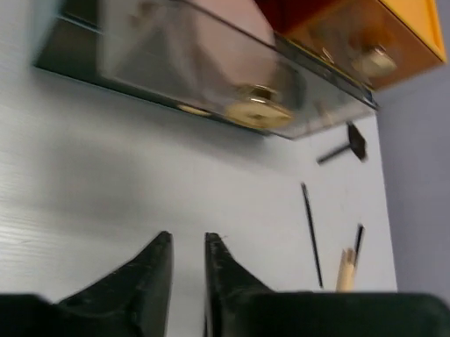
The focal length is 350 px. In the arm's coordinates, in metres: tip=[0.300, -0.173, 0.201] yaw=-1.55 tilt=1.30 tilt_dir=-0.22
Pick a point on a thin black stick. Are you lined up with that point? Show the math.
Thin black stick: at (305, 191)
Where the gripper would land, going straight down: (45, 275)
Error right in the image ≈ 0.373 m
Error up in the image ≈ 0.159 m
Image right, in the arm's axes = (cos(yaw), sin(yaw)) = (cos(-1.55), sin(-1.55)) = (0.021, -1.000)
Image up, in the arm's axes = (-sin(yaw), cos(yaw)) = (1.000, 0.021)
Move = error right · image right + error up · image up = 0.373 · (0.021, -1.000) + 0.159 · (1.000, 0.021) = (0.167, -0.370) m
Goal = tip + move = (0.300, -0.173) + (0.167, -0.370) = (0.467, -0.543) m
Length of the move = √(0.167² + (-0.370)²) = 0.406 m
Lined up (within 0.02 m)? 0.406 ≥ 0.02, so no
